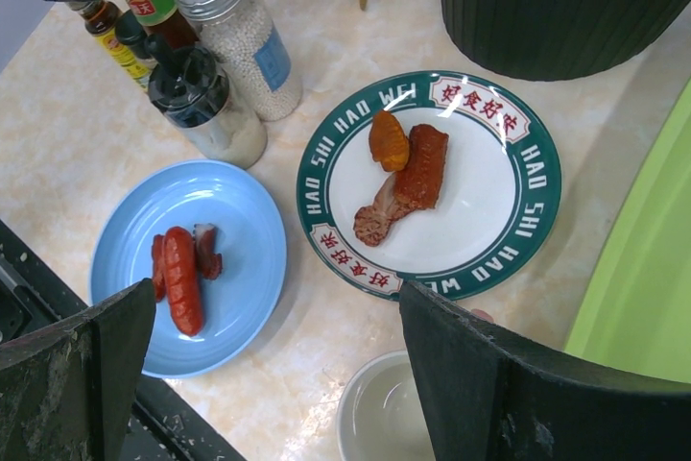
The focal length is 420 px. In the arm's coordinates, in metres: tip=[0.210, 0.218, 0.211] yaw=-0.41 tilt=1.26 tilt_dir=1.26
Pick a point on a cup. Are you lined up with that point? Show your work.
Cup: pixel (384, 414)
Spot straight below the gripper: (357, 347)
Error right in the picture ≈ 0.021 m
Error up in the picture ≈ -0.046 m
Picture right, in the arm's axes = (cos(yaw), sin(yaw)) = (cos(-0.41), sin(-0.41)) = (0.917, -0.399)
Picture up, in the arm's axes = (-sin(yaw), cos(yaw)) = (0.399, 0.917)
Move = error right × picture right + error up × picture up = 0.021 × (0.917, -0.399) + (-0.046) × (0.399, 0.917) = (0.001, -0.051) m
Goal = tip + move = (0.210, 0.218) + (0.001, -0.051) = (0.211, 0.167) m
Length of the move = √(0.001² + (-0.051)²) = 0.051 m
Lined up (within 0.02 m)? 0.051 ≥ 0.02, so no
